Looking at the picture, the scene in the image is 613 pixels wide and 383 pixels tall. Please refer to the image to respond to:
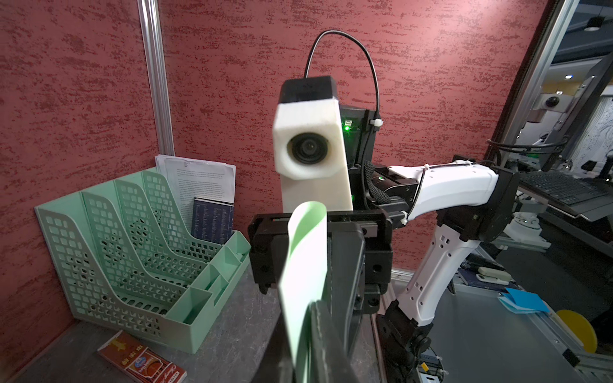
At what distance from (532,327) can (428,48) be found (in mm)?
821

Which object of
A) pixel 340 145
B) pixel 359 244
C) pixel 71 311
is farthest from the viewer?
pixel 71 311

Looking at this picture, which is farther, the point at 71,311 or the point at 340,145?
the point at 71,311

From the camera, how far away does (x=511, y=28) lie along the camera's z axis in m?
0.532

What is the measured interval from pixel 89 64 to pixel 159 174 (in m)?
0.269

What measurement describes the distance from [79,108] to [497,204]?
830mm

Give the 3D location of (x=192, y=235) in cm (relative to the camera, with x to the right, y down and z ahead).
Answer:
(-36.8, 13.9, 70.6)

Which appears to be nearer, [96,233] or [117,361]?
[117,361]

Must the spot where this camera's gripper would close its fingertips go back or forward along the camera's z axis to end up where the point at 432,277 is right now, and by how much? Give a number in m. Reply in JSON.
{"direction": "forward", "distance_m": 0.329}

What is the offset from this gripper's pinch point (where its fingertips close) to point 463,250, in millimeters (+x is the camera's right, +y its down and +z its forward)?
(292, 54, 299)

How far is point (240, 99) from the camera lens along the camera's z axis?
2.173 ft

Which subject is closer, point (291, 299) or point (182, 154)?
point (291, 299)

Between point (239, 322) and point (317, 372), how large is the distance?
0.589 meters

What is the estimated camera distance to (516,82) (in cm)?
56.9

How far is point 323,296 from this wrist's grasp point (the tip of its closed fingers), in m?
0.010

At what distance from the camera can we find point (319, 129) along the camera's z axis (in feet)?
0.319

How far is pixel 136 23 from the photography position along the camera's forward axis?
1.872 ft

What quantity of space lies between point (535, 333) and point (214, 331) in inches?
35.54

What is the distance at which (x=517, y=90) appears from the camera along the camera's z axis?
0.568 metres

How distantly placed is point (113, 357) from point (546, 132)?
115.5 cm

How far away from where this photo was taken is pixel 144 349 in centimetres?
46.0

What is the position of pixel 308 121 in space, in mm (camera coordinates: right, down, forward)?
(2, -29, 97)

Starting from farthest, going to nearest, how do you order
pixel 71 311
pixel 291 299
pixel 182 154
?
pixel 182 154 > pixel 71 311 > pixel 291 299

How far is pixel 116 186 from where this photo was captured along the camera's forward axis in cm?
56.4

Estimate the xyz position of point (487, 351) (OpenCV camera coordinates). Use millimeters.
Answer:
(479, 395, 559)

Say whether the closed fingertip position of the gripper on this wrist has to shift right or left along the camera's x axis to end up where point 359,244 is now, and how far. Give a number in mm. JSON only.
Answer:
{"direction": "right", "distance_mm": 32}

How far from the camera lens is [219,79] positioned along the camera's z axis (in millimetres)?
650
